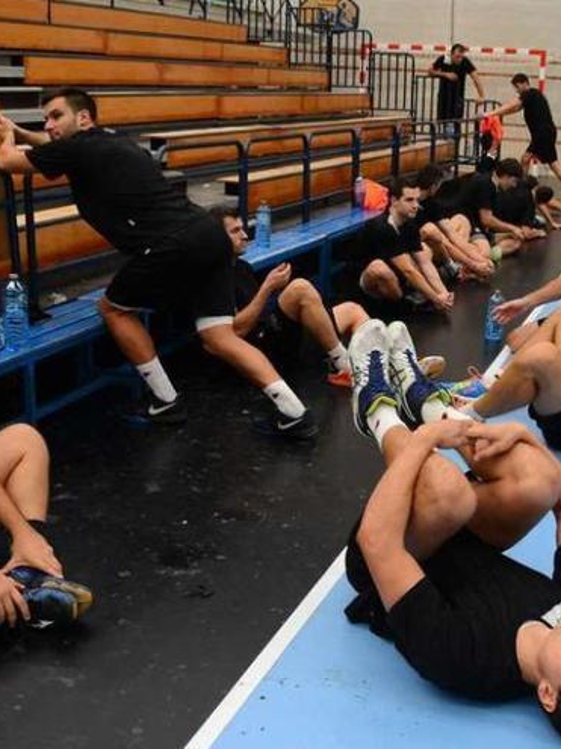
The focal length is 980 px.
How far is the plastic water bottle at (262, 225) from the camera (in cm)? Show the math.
Opposite edges: (262, 204), (262, 245)
Physical size ~ 30.2 cm
Size in the image = 245 - 204 = 41 px
Distance from the camera = focal length * physical size / size in the image = 980 * 30.2 / 41 = 721.9 cm
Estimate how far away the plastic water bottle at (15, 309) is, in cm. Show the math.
Opposite edges: (15, 273), (14, 345)
Physical size ~ 33.6 cm
Size in the image = sqrt((15 - 14)**2 + (345 - 273)**2) = 72 px
Distance from the camera = focal length * physical size / size in the image = 980 * 33.6 / 72 = 457.3 cm
